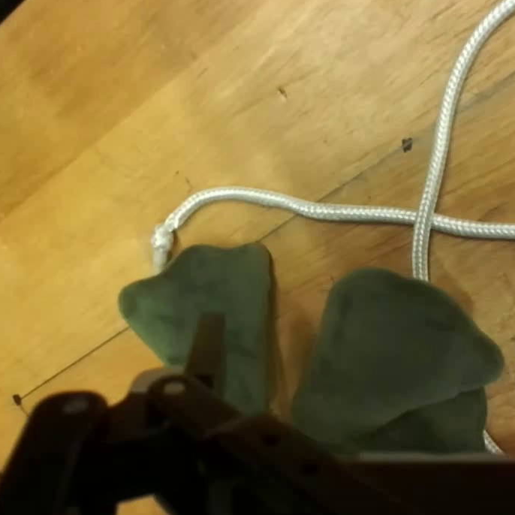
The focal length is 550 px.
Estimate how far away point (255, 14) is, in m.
0.22
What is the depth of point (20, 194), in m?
0.26
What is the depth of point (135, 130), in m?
0.24
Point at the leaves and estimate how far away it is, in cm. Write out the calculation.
Position in the image: (393, 352)
Opposite edges: (313, 346), (486, 402)
Apparent size = √((486 - 313)² + (402 - 346)²) = 182 px
Actual size ≈ 6.8 cm
Depth = focal length × actual size / apparent size = 550 × 6.8 / 182 = 20.5 cm
